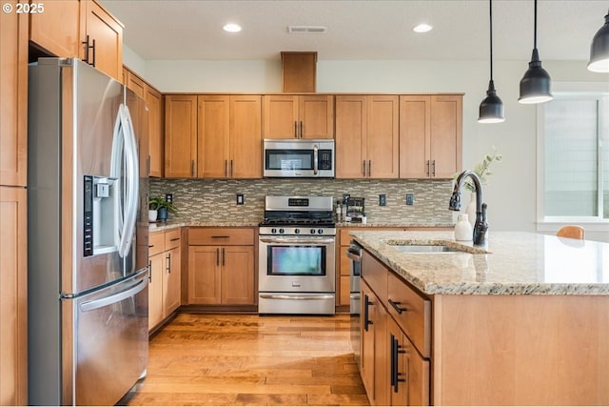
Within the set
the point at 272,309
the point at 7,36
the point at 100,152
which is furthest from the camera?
the point at 272,309

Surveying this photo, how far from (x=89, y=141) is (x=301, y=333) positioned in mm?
2302

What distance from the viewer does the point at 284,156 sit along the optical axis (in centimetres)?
399

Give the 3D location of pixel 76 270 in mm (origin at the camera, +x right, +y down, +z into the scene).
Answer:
(-1000, 292, 1633)

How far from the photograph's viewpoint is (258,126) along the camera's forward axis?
4.02 m

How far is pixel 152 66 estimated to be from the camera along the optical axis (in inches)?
173

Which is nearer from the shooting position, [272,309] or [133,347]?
[133,347]

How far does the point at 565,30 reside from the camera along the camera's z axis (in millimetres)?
3566

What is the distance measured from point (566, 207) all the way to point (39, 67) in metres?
5.14

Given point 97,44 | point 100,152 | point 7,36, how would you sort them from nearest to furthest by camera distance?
point 7,36, point 100,152, point 97,44

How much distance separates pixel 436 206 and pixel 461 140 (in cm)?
80

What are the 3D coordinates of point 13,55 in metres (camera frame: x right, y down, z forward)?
(-1.16, -0.59, 1.49)

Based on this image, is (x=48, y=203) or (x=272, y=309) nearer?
(x=48, y=203)

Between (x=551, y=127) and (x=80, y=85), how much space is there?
483 cm

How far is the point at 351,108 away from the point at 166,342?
2876 millimetres

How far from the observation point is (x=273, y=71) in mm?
4340

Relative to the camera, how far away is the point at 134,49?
4.05 metres

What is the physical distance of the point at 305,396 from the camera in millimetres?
2180

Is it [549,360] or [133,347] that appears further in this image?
[133,347]

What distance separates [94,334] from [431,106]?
367 cm

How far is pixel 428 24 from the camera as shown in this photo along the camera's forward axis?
3400 millimetres

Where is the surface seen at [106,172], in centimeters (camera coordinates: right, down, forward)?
(-97, -15, 182)

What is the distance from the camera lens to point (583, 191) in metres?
4.42
